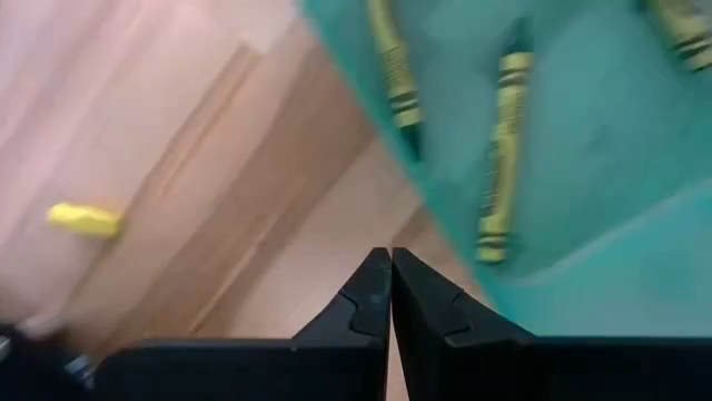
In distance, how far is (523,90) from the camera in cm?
14.4

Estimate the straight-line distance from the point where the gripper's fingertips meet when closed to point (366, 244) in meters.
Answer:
0.046

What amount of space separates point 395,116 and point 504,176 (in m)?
0.051

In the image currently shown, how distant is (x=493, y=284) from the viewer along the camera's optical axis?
0.153 m

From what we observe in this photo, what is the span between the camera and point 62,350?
0.167 metres

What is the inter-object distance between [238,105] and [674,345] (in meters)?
0.156

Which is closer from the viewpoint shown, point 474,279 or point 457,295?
point 457,295

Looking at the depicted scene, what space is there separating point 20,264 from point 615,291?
266mm

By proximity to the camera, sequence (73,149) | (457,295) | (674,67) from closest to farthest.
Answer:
(457,295) < (674,67) < (73,149)

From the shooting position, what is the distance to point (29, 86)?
16.0 cm

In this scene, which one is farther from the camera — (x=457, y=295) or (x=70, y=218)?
(x=70, y=218)

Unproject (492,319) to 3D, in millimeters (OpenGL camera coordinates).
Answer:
(24, -21, -64)

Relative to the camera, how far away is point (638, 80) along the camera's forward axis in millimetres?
141

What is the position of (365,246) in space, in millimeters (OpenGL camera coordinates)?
(3, -19, -155)

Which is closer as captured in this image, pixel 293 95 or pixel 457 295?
pixel 457 295

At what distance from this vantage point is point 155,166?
159mm

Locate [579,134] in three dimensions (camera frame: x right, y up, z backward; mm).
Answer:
(89, 28, -145)

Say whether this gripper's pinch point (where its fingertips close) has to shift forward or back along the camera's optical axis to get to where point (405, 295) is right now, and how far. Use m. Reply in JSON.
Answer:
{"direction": "back", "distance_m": 0.028}

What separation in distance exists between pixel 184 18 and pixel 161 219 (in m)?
0.088

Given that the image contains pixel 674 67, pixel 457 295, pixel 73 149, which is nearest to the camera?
pixel 457 295

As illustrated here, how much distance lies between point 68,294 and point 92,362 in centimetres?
3.4

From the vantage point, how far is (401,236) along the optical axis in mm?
154

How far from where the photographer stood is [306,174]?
0.155m

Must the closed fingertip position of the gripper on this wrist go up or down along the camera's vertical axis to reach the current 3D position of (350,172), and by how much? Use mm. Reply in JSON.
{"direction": "up", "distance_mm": 32}

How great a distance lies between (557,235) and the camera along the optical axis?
0.490ft

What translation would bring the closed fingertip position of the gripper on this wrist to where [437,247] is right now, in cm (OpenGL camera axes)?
(2.4, 0.0, -4.4)

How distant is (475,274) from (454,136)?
0.193 ft
